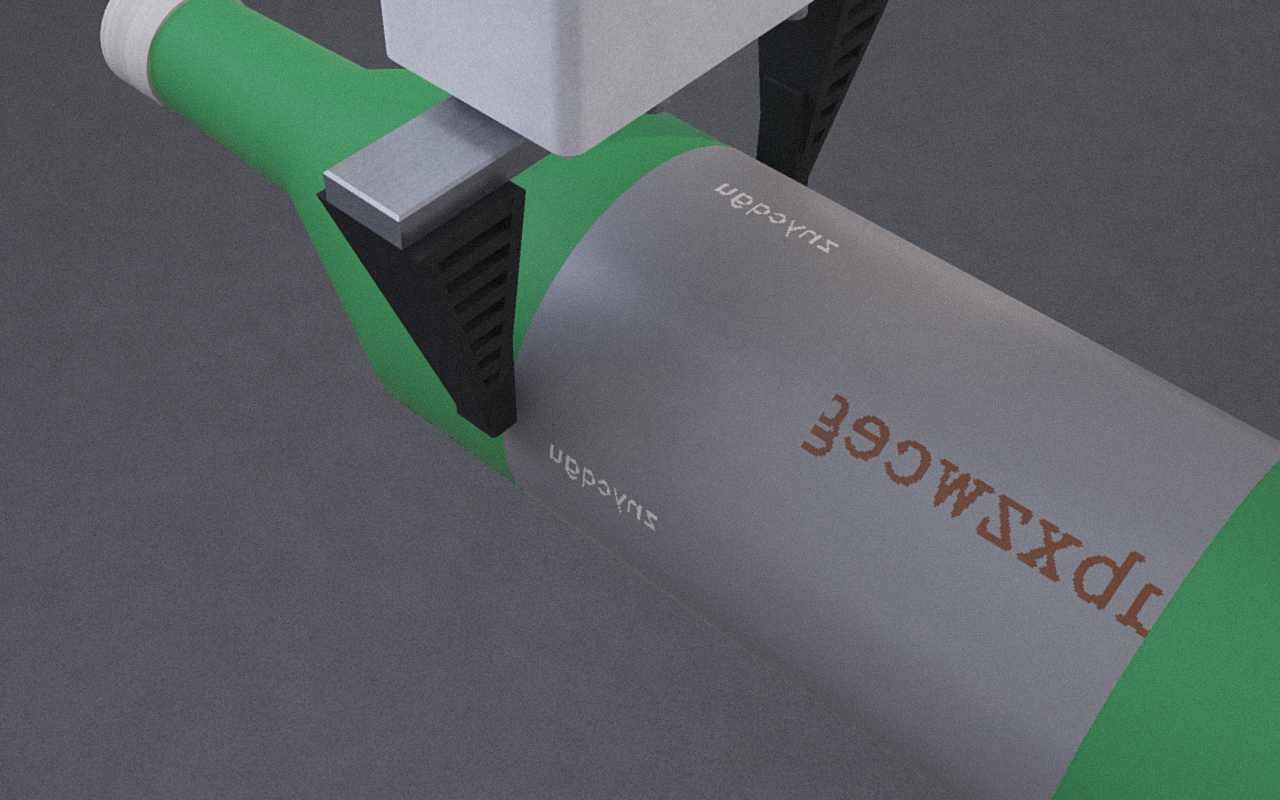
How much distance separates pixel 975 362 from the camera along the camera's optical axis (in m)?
0.237

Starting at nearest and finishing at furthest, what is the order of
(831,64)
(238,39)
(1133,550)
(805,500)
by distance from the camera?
1. (1133,550)
2. (805,500)
3. (831,64)
4. (238,39)

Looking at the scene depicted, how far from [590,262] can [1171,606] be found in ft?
0.349

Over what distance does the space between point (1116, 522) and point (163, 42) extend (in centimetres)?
23.1

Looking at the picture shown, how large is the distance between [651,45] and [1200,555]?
0.339ft

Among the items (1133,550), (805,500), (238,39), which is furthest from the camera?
(238,39)

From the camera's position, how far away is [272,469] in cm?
176.9

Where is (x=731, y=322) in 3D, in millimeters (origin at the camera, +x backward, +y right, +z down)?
(-247, 15, -12)

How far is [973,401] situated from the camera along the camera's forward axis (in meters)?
0.232

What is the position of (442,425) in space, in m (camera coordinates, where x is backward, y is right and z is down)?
(-0.292, -0.037, 0.005)

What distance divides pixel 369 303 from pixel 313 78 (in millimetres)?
64

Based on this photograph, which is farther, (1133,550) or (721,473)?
(721,473)

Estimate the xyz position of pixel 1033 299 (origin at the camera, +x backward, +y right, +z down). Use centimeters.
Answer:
(-199.2, 50.5, -12.9)

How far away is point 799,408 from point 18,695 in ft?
4.916

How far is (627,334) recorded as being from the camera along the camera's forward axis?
9.96 inches

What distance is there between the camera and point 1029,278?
2.020m

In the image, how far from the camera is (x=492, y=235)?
0.225m

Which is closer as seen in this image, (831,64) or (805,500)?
(805,500)

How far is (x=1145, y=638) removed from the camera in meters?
0.212

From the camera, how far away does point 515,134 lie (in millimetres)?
222

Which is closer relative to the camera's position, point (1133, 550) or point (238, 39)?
point (1133, 550)

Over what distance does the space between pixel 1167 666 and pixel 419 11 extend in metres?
0.136

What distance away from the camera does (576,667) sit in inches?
62.74
